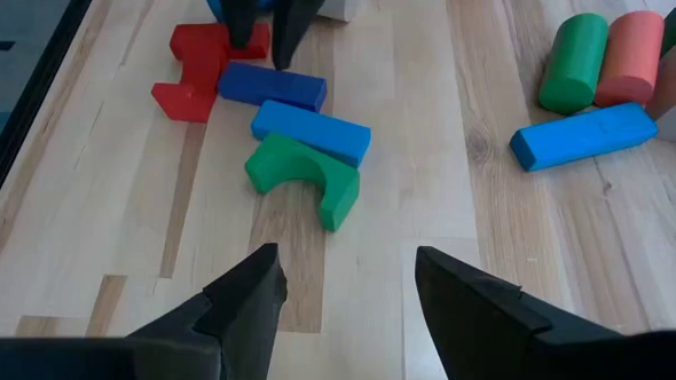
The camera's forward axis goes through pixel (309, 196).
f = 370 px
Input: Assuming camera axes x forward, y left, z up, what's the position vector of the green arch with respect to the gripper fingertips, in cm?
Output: (11.9, 2.2, 3.2)
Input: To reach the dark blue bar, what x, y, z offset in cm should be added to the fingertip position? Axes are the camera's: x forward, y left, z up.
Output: (15.1, 4.2, 9.6)
